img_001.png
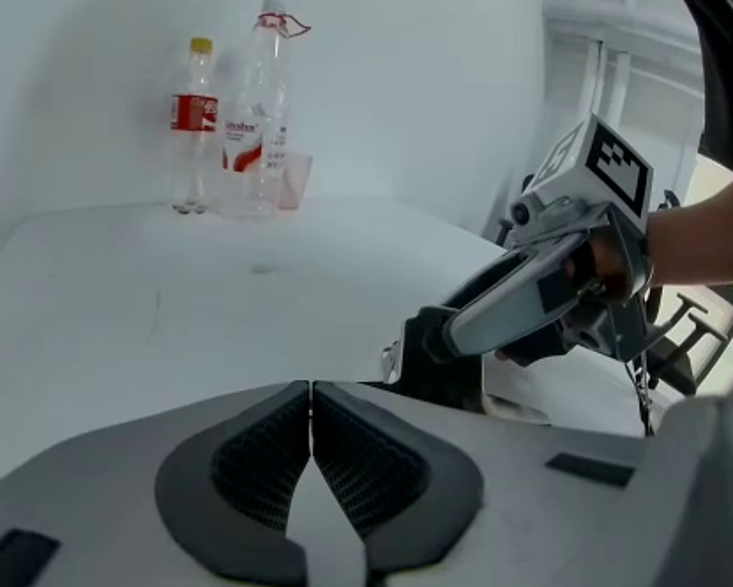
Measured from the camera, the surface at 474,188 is 1098 millimeters away.
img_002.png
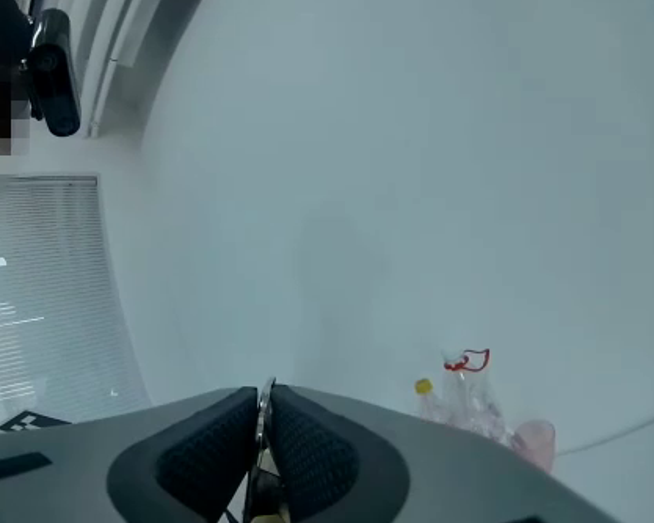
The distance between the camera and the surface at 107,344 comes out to 687 millimeters.
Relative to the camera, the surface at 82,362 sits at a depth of 590 millimeters.
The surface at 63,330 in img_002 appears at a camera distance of 565 millimeters.
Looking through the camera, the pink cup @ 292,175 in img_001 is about 405 millimeters away.
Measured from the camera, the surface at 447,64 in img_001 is 584 millimeters away.
